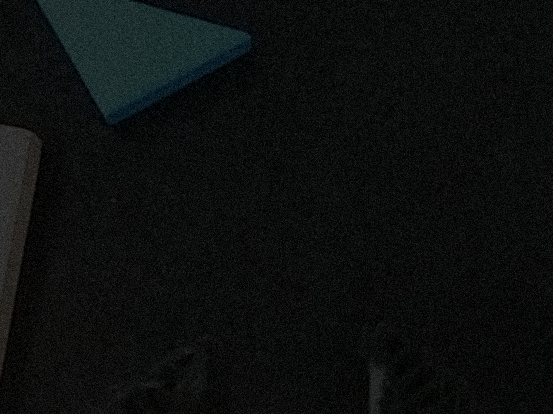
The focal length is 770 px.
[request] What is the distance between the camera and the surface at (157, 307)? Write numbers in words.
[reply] Sixteen centimetres.
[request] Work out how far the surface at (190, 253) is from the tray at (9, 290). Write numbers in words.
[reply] Four centimetres.
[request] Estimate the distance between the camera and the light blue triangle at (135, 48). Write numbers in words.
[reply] Sixteen centimetres.
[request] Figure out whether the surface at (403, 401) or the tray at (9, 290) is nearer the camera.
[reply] The surface at (403, 401).
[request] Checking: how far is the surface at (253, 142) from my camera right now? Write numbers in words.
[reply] Seventeen centimetres.
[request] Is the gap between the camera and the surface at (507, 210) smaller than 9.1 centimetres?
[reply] No.
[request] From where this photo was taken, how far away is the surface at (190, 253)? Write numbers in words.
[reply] Sixteen centimetres.
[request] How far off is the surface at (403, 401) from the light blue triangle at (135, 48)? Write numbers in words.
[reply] Nine centimetres.
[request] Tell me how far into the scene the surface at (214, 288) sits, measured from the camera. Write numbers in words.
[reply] Sixteen centimetres.
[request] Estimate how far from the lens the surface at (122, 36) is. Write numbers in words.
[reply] Sixteen centimetres.
